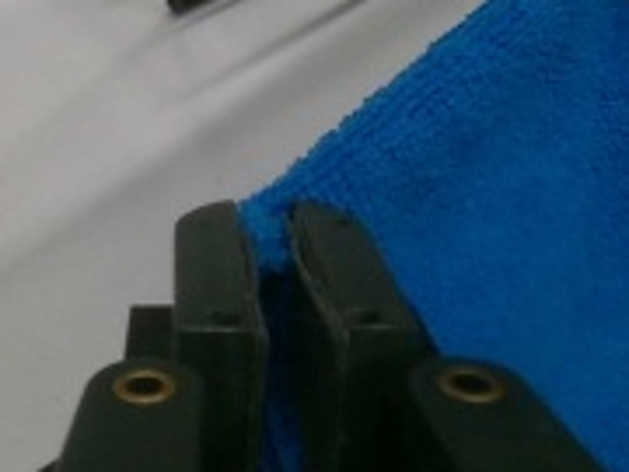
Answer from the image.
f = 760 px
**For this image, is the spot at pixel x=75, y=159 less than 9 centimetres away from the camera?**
No.

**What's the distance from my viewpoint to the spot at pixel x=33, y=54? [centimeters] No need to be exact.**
The spot at pixel x=33, y=54 is at a depth of 19 centimetres.

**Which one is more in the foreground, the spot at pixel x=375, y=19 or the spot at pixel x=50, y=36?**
Weighing the spot at pixel x=375, y=19 against the spot at pixel x=50, y=36 for camera distance, the nearer is the spot at pixel x=50, y=36.

